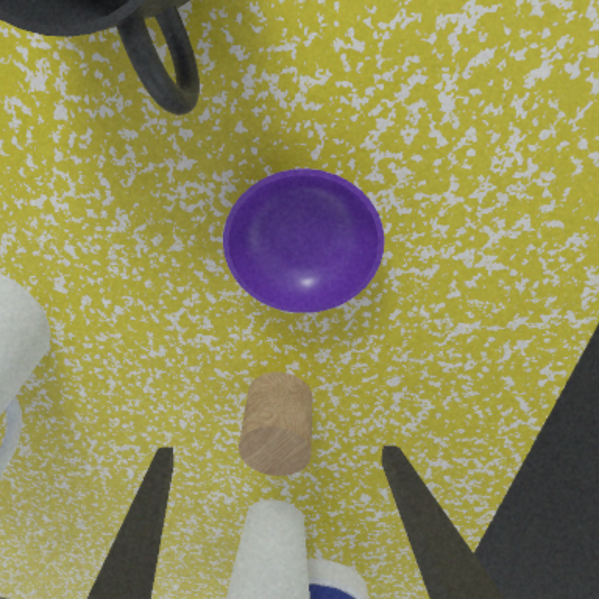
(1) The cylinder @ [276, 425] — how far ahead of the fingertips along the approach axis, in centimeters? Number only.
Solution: 11.9
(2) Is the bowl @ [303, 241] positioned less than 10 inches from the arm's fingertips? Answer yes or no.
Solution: yes
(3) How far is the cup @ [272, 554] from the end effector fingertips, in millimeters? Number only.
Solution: 253
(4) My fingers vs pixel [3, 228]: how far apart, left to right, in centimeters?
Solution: 15.5 to the left
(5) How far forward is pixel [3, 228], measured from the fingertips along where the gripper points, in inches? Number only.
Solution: 6.6
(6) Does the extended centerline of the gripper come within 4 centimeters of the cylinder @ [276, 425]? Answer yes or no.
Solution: no
